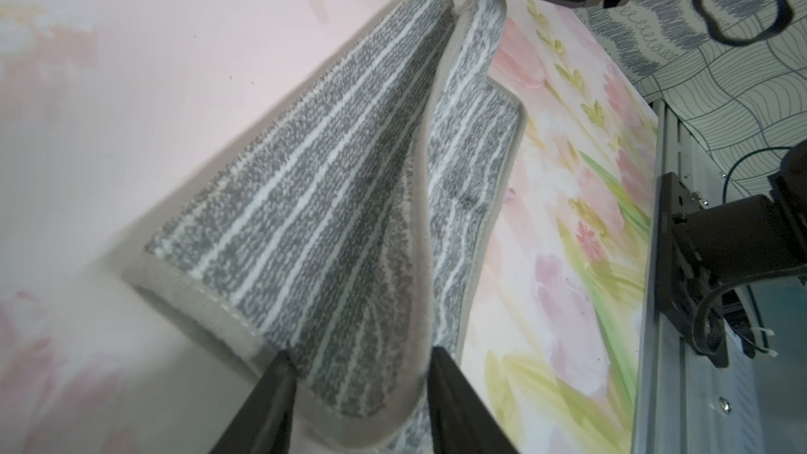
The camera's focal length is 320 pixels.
- How much should the hand move in the plane perpendicular to the gripper's axis to point right at the cloth at pixel (322, 255) in centimetres? Leave out the unit. Positive means right and up.
= [-1.6, +0.9]
- 2 centimeters forward along the gripper axis — would that still leave it short of the cloth at pixel (322, 255)? Reply YES or NO.
= YES
